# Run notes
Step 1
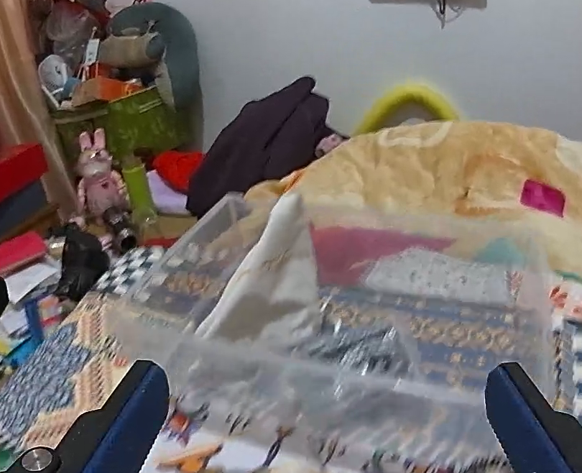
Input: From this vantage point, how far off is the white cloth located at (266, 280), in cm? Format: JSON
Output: {"value_cm": 29.0}
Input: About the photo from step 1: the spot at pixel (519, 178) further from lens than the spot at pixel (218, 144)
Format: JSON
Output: {"value": false}
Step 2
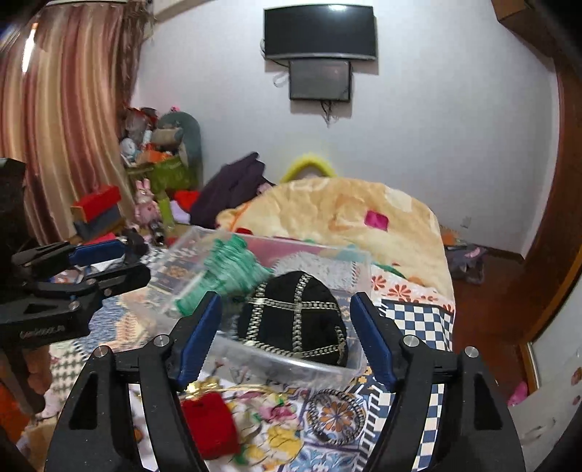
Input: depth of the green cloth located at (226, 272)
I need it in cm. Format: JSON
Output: {"value_cm": 23.4}
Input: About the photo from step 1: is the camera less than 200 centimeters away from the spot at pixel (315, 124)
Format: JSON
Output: {"value": true}
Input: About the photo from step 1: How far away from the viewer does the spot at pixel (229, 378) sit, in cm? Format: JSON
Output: {"value_cm": 24.6}
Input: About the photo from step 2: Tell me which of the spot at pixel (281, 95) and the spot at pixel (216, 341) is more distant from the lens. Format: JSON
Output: {"value": "spot at pixel (281, 95)"}
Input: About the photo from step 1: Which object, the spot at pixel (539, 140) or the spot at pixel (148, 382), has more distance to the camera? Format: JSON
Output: {"value": "spot at pixel (539, 140)"}
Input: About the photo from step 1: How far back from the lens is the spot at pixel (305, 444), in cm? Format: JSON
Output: {"value_cm": 24.9}
